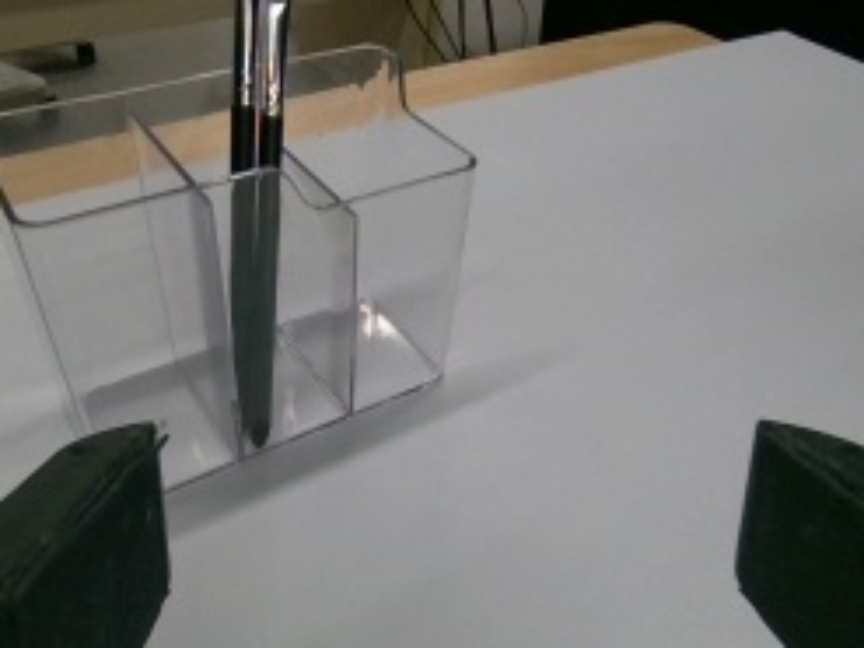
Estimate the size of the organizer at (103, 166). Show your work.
Actual span ≈ 12.8 cm
Opposite edges: (42, 316), (470, 154)
Span in pixels = √((470 - 42)² + (316 - 154)²) = 458 px
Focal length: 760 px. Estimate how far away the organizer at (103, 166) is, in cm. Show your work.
Depth = focal length × actual span / span in pixels = 760 × 12.8 / 458 = 21.2 cm
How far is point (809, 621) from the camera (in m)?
0.08
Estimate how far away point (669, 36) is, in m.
0.61
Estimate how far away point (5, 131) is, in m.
0.20
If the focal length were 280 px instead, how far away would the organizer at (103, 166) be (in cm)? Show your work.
Depth = focal length × actual span / span in pixels = 280 × 12.8 / 458 = 7.8 cm
